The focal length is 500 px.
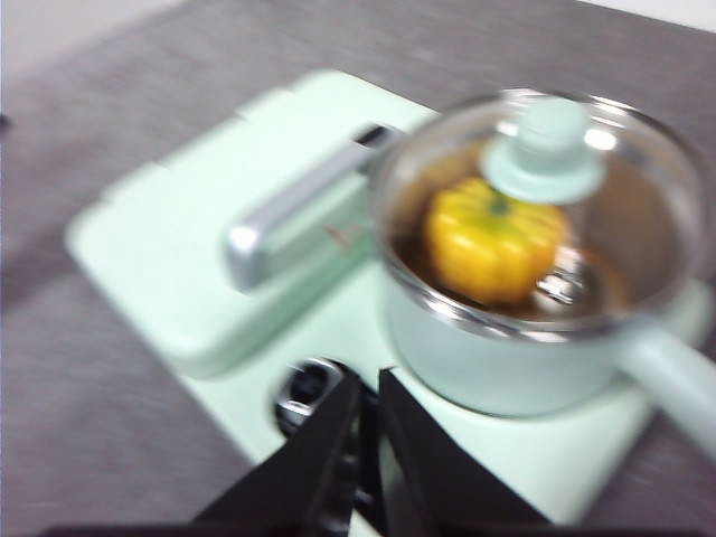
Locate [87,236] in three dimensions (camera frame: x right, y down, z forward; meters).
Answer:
(-0.188, -0.020, 0.341)

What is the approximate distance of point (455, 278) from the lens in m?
0.29

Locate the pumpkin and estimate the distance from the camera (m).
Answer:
(498, 239), 0.278 m

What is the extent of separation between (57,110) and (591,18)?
65.9cm

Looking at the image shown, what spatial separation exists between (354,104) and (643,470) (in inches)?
12.55

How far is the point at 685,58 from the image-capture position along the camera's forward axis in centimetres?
53.8

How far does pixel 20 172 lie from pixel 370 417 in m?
0.50

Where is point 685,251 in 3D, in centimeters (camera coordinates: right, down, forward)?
(14.1, -0.7, 22.5)

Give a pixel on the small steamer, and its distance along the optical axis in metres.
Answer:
[537,348], 0.205 metres

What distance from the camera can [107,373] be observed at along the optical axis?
374 millimetres

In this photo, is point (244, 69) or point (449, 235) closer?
point (449, 235)

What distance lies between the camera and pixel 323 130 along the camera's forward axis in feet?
1.26

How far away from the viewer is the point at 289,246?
30.3cm

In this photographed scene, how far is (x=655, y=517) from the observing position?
27.7 centimetres

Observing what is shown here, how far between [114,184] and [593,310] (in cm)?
46.0

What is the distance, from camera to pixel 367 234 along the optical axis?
323 mm

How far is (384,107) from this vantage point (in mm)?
394

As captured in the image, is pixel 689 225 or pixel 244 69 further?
pixel 244 69

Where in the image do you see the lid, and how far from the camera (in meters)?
(548,151), 0.207 meters

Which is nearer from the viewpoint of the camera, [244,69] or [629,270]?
[629,270]
